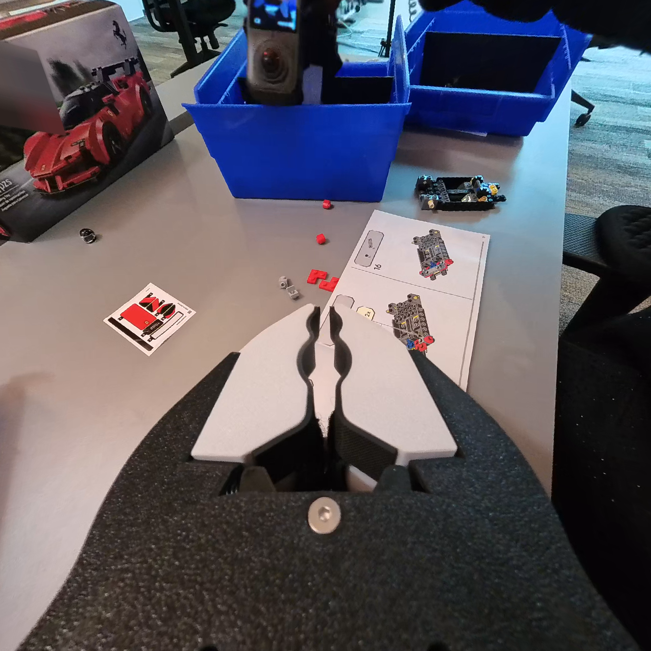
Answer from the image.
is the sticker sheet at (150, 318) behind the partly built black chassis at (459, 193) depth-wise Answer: no
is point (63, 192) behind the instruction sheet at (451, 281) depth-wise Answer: yes
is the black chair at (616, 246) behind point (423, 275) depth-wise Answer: yes
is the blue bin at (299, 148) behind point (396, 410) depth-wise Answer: yes
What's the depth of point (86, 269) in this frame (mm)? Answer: around 285 millimeters
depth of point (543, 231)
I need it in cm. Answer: around 29.4 centimeters
